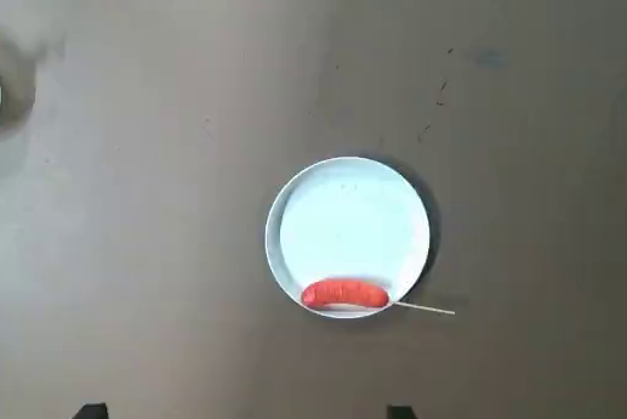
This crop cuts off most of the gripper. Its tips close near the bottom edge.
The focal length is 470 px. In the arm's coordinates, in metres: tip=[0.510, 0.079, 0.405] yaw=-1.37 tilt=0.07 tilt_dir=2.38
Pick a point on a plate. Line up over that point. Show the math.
Plate: at (348, 226)
Spot straight below the gripper: (291, 238)
Offset right in the picture ≈ 0.066 m
Offset up in the picture ≈ 0.014 m
Picture right, in the arm's axes = (cos(yaw), sin(yaw)) = (cos(-1.37), sin(-1.37)) = (0.199, -0.980)
Picture up, in the arm's axes = (-sin(yaw), cos(yaw)) = (0.980, 0.199)
Move = offset right · picture right + offset up · picture up = 0.066 · (0.199, -0.980) + 0.014 · (0.980, 0.199) = (0.027, -0.062) m
Goal = tip + move = (0.510, 0.079) + (0.027, -0.062) = (0.537, 0.017) m
Length of the move = √(0.027² + (-0.062)²) = 0.068 m
Lined up to begin with (within 0.02 m)? 0.068 ≥ 0.02, so no
